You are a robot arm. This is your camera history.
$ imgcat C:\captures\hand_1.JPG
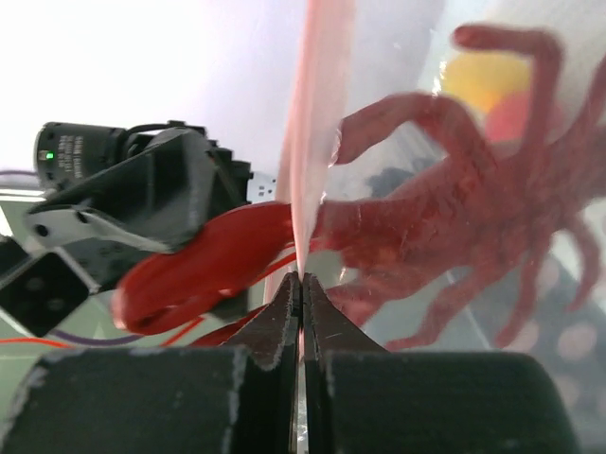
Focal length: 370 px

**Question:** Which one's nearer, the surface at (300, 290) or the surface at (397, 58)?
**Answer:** the surface at (300, 290)

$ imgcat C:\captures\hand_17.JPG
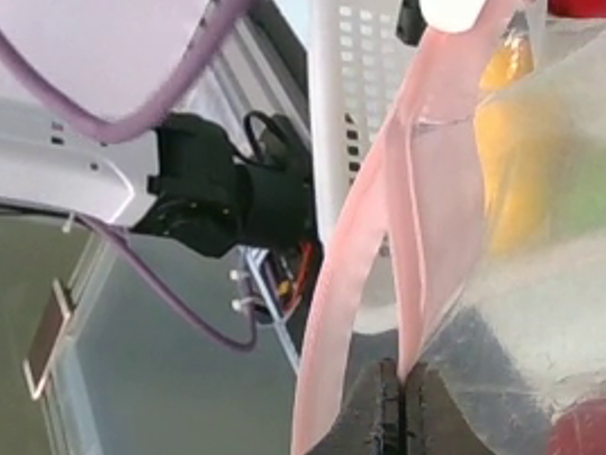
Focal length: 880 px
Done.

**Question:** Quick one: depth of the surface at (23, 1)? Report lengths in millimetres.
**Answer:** 865 mm

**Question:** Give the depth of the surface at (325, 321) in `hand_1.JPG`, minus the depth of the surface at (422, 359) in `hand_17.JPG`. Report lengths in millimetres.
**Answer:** -49 mm

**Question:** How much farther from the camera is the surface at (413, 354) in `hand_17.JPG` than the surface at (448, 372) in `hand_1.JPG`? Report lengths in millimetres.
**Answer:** 109 mm

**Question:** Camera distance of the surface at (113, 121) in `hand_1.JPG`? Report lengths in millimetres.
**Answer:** 784 mm

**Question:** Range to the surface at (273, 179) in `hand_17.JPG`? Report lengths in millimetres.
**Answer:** 682 mm

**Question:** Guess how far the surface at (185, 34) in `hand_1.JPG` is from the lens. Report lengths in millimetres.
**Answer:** 698 mm

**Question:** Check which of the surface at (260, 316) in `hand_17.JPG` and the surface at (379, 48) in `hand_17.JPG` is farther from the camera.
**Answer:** the surface at (260, 316) in `hand_17.JPG`

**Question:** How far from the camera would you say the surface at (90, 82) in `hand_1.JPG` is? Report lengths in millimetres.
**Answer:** 731 mm

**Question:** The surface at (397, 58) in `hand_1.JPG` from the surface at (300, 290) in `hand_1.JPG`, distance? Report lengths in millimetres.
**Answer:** 794 mm

